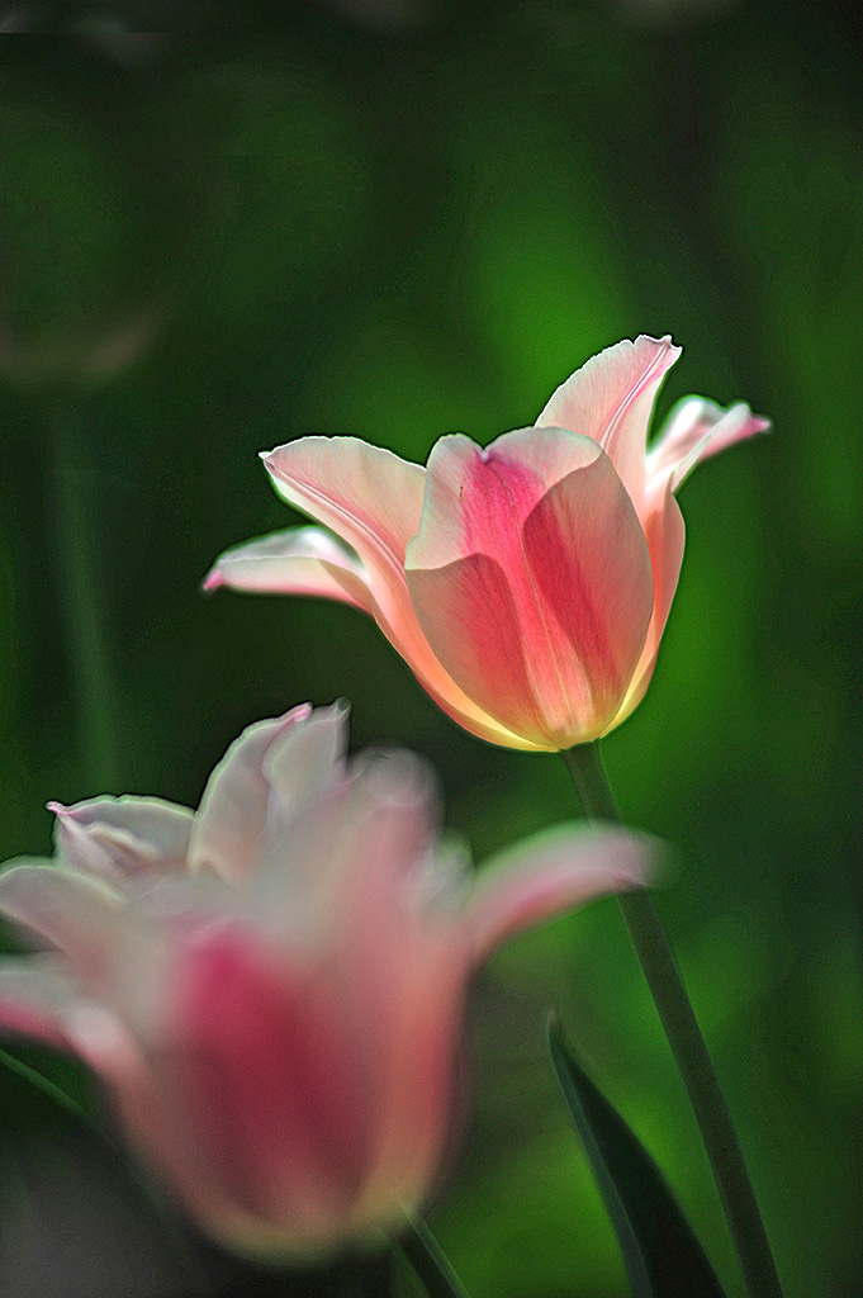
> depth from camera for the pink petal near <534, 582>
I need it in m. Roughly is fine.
0.30 m.
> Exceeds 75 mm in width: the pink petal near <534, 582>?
No.
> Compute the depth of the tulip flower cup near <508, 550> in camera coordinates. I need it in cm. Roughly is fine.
30 cm.
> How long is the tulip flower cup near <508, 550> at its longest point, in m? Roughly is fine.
0.09 m.
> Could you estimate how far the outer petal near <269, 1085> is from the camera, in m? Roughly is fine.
0.23 m.
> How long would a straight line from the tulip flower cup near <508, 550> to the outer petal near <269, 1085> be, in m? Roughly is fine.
0.10 m.
